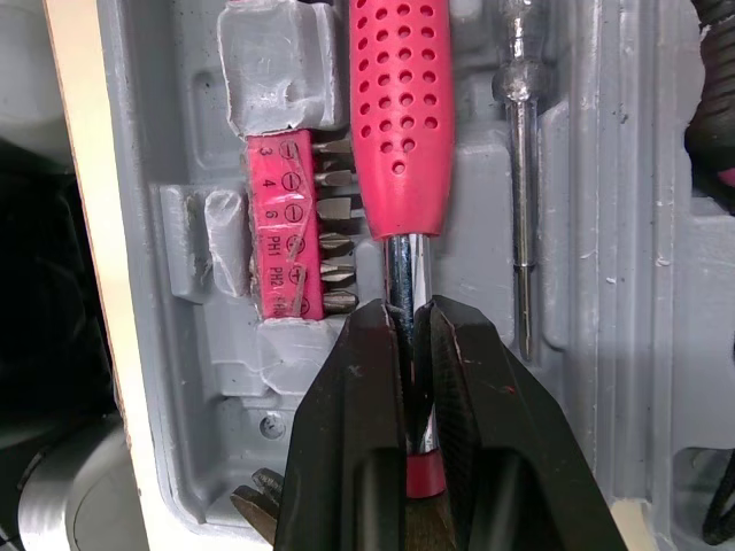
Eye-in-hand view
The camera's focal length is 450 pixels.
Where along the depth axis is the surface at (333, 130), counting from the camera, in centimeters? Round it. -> 11 centimeters.
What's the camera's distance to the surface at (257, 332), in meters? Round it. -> 0.12 meters.
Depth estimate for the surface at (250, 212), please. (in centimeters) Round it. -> 11 centimeters.
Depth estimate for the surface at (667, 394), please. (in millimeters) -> 97 millimeters.
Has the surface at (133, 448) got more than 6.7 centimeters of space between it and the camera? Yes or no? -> Yes.
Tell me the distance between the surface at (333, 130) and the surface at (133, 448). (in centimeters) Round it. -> 12 centimeters.
